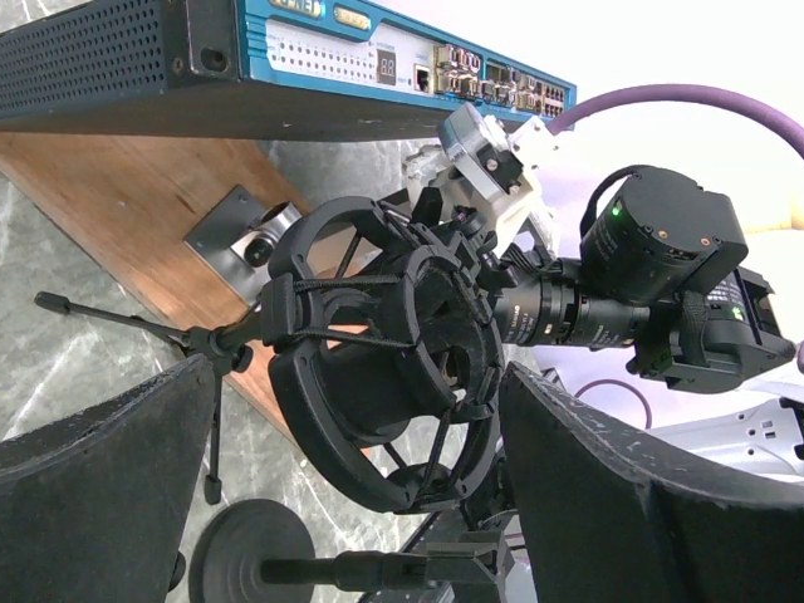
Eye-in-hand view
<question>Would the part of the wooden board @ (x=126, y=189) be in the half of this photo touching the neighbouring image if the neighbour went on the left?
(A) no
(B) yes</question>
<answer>(B)</answer>
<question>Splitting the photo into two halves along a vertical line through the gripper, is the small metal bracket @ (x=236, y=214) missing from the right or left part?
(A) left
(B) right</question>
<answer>(B)</answer>
